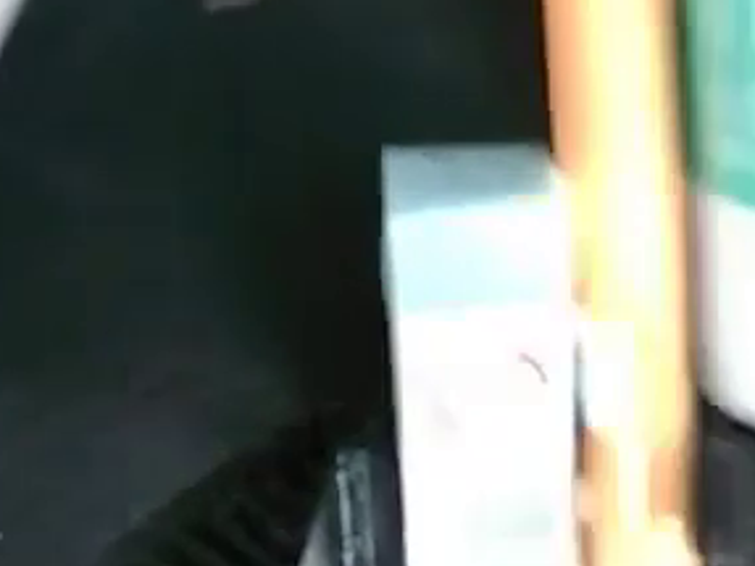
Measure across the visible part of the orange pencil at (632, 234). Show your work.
Real size ≈ 1.2 cm
Opposite edges: (566, 238), (687, 232)
Size in the image = √((687 − 566)² + (238 − 232)²) = 121 px
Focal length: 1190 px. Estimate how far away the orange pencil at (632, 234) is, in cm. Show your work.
Depth = focal length × real size ÷ size in the image = 1190 × 1.2 ÷ 121 = 11.8 cm
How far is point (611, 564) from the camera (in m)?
0.129
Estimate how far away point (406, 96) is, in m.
0.120
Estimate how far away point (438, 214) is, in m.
0.115
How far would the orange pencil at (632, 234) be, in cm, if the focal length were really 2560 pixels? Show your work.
Depth = focal length × real size ÷ size in the image = 2560 × 1.2 ÷ 121 = 25.4 cm
